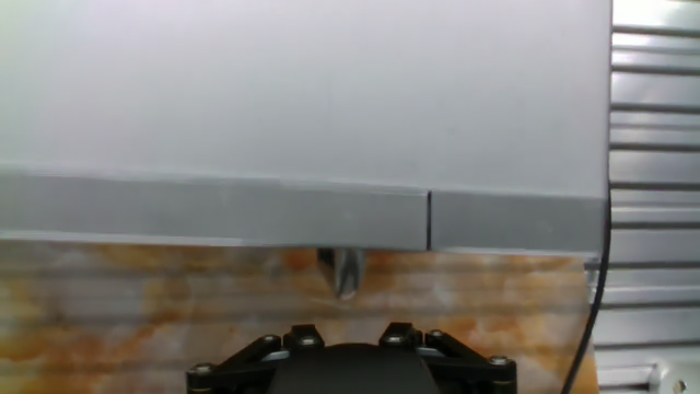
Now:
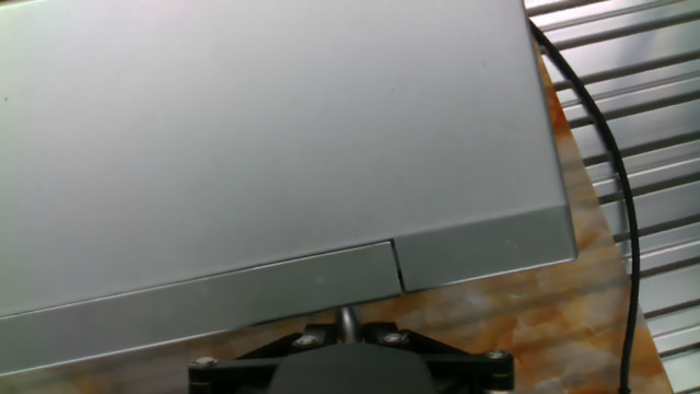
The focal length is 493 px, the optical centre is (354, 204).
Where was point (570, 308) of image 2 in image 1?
[527, 322]
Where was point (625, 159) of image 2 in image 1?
[612, 194]
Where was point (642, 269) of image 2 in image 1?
[603, 301]
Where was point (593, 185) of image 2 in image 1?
hidden
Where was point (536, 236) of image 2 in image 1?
[569, 225]
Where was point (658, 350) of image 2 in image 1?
[599, 382]
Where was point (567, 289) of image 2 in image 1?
[529, 304]
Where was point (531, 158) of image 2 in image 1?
[582, 146]
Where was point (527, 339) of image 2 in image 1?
[481, 343]
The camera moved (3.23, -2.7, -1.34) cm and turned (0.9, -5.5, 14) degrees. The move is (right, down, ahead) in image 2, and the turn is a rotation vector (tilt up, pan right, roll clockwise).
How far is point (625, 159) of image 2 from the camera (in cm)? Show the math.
Same point in image 1: (612, 194)
Lens distortion: small
With the camera's turn undone = (612, 194) rotated by (-0.9, 5.5, -14) degrees = (665, 130)
Disparity in x = 665 - 625 = 40 px
Pixels from centre = 665 - 354 = 311 px
Depth = (focal length · move right - pixels from centre · move ahead) / disparity = (493 · 3.23 - 311 · (-1.34)) / 40 = (1592.39 - (-416.74)) / 40 = 2009.13 / 40 = 50.2 cm
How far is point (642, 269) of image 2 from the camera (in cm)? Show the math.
Same point in image 1: (603, 301)
Lens distortion: small
With the camera's turn undone = (603, 301) rotated by (-0.9, 5.5, -14) degrees = (684, 242)
Disparity in x = 684 - 642 = 42 px
Pixels from centre = 684 - 354 = 330 px
Depth = (focal length · move right - pixels from centre · move ahead) / disparity = (493 · 3.23 - 330 · (-1.34)) / 42 = (1592.39 - (-442.2)) / 42 = 2034.59 / 42 = 48.4 cm
